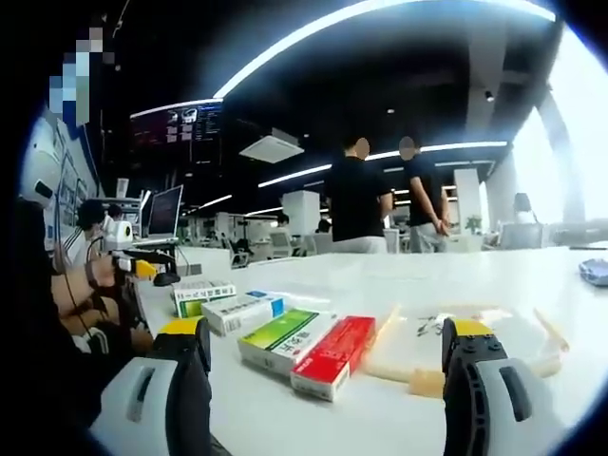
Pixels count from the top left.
measured depth of the spot at pixel (275, 68) ... 189 cm
the spot at pixel (327, 66) → the spot at pixel (256, 104) length ... 126 cm
farther object (the spot at pixel (487, 215) | the spot at pixel (479, 224)) ... the spot at pixel (487, 215)
the spot at pixel (290, 174) / the spot at pixel (479, 224) distance ... 465 cm
sensor-to-spot at pixel (327, 66) distance ... 194 cm
the spot at pixel (407, 294) camera range ... 42 cm
closer to camera (the spot at pixel (256, 104) vs the spot at pixel (290, 174)) ... the spot at pixel (256, 104)
range the spot at pixel (407, 294) to the spot at pixel (275, 68) ... 277 cm
